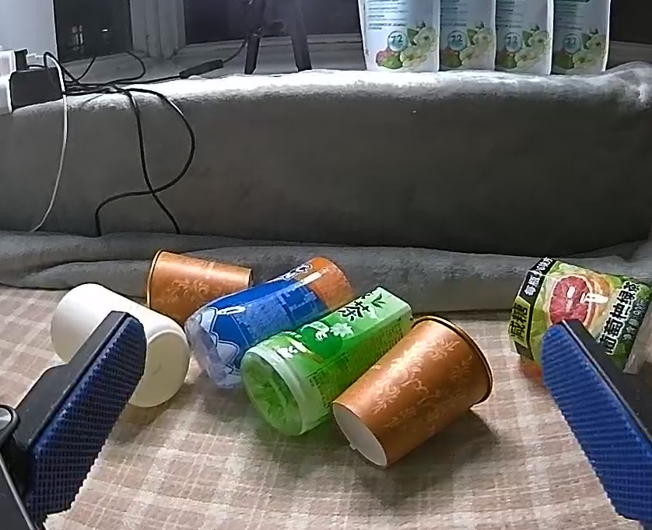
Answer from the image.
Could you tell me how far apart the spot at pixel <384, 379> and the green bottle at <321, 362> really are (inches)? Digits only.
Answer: 1.6
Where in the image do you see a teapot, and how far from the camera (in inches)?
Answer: Can't see any teapot.
